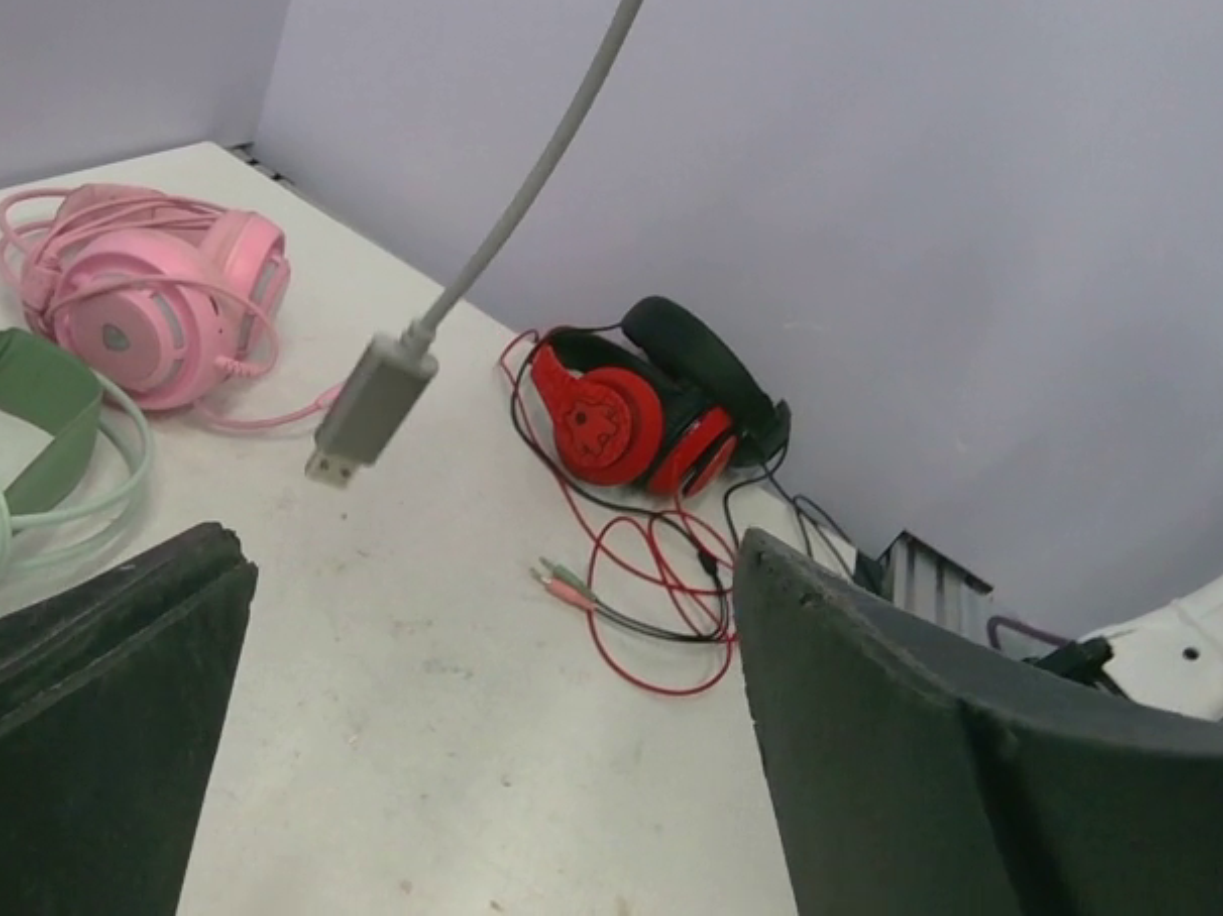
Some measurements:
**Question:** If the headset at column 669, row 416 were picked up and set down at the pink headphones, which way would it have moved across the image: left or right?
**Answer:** Left.

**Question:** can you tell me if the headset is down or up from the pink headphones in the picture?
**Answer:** Down.

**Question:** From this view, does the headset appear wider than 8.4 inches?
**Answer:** No.

